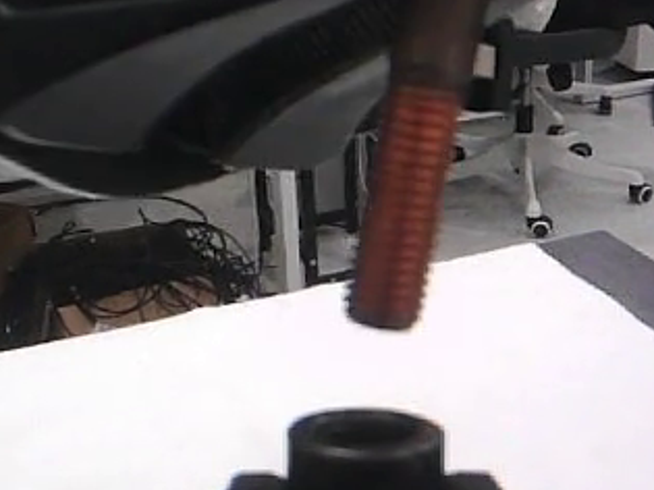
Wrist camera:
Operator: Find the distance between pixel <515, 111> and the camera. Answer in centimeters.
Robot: 270.6
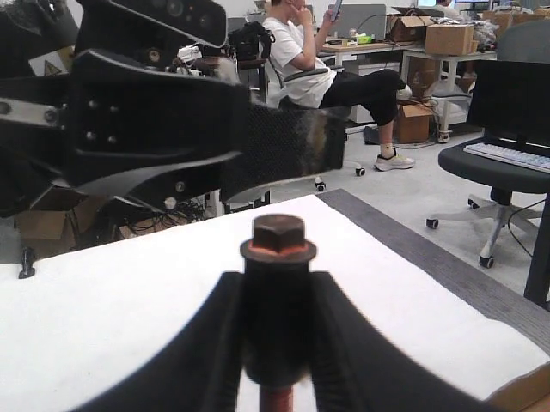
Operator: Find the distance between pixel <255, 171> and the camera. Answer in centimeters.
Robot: 19.3
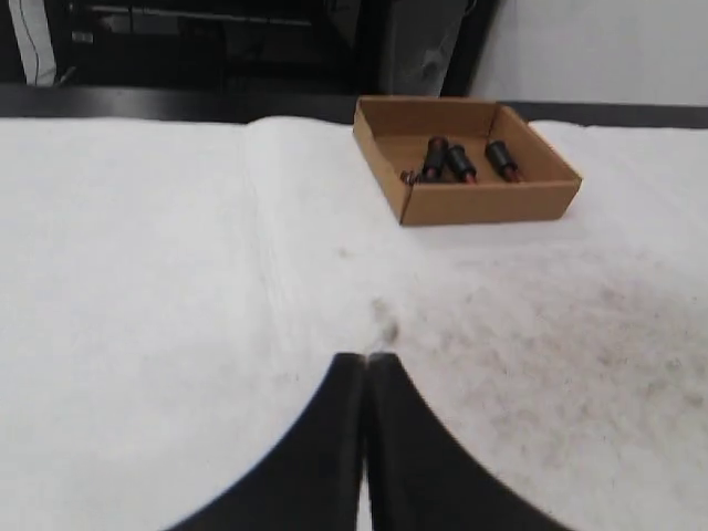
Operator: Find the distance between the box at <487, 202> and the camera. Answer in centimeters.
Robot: 43.5
